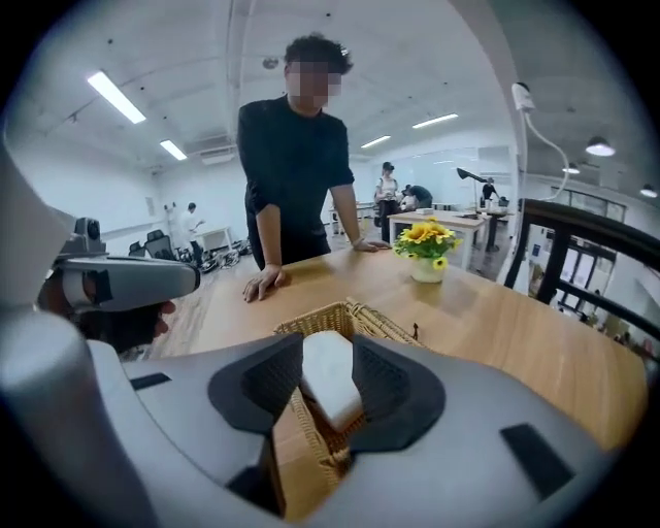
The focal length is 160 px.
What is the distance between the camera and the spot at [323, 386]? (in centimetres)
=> Roughly 13.2 centimetres.
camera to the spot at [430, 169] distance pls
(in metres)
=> 3.718 metres or so.
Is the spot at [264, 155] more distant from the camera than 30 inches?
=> No.
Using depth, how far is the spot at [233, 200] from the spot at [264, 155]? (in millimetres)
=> Roughly 4542 millimetres in a straight line.
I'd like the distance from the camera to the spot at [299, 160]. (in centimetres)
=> It's 49.4 centimetres away.
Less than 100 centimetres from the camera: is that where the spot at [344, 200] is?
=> Yes.
